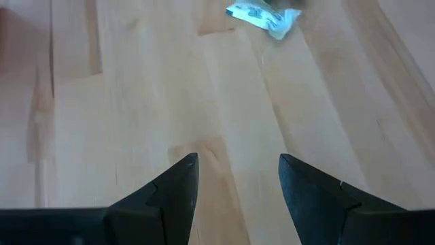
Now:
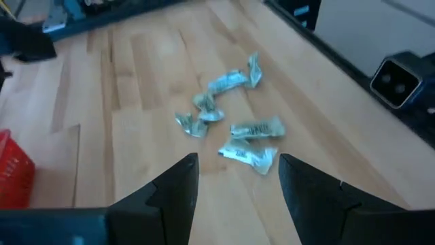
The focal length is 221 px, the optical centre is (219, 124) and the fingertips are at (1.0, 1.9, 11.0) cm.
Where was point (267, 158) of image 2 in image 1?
[285, 21]
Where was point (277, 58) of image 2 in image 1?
out of view
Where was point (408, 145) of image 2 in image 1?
out of view
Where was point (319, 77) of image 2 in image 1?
out of view
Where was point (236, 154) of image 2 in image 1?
[248, 14]
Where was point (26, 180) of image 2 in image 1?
out of view
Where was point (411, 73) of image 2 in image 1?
out of view
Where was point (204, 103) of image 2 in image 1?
out of view
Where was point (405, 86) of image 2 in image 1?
out of view
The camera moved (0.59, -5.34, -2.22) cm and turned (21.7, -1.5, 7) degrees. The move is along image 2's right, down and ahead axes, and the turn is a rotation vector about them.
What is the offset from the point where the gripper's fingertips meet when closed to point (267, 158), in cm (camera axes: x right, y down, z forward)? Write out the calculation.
Match in image 1: (285, 21)
Lens distortion: small
Corrected for the turn = (285, 21) rotated by (-21.7, 1.5, -7) degrees = (278, 104)
Disparity in y = 104 − 158 = -54 px
Pixels from centre = 104 − 124 = -20 px
Depth = (focal length × move down − pixels from centre × move ahead) ÷ disparity = (221 × (-5.34) − (-20) × (-2.22)) ÷ (-54) = (-1180.14 − 44.4) ÷ (-54) = -1224.54 ÷ (-54) = 22.7 cm
Right of the camera = (x − centre x) × depth ÷ focal length = (267 − 219) × 22.7 ÷ 221 = 4.9 cm
Down from the camera = (y − centre y) × depth ÷ focal length = (158 − 124) × 22.7 ÷ 221 = 3.5 cm
Offset = (right, down, depth) − fingertips = (4.9, 3.5, 22.7) − (1.0, 1.9, 11.0) = (3.9, 1.6, 11.7) cm
Between the fingers? no
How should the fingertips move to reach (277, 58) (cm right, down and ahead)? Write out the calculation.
Match in image 1: out of view, so can't triangulate
Estimated depth ≈ 32.8 cm
Right of the camera = (x − centre x) × depth ÷ focal length = (277 − 219) × 32.8 ÷ 221 = 8.6 cm
Down from the camera = (y − centre y) × depth ÷ focal length = (58 − 124) × 32.8 ÷ 221 = -9.8 cm
Offset = (right, down, depth) − fingertips = (8.6, -9.8, 32.8) − (1.0, 1.9, 11.0) = (7.6, -11.7, 21.8) cm
Between the fingers? no
